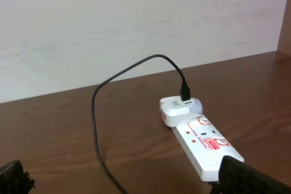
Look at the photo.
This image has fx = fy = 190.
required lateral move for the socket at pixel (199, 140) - right
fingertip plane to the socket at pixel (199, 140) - 18.7 centimeters
